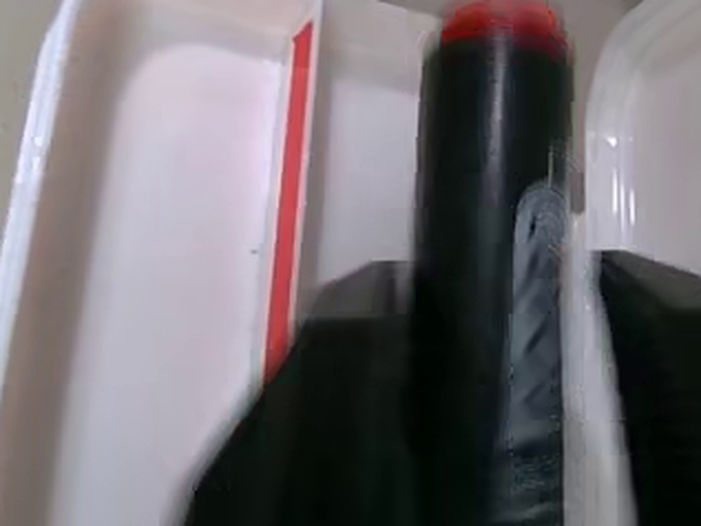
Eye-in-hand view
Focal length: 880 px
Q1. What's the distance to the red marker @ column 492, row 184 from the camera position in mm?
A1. 94 mm

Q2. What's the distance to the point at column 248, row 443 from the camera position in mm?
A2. 72 mm

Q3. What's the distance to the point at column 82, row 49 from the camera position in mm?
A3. 145 mm

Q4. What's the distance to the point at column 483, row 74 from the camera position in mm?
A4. 98 mm

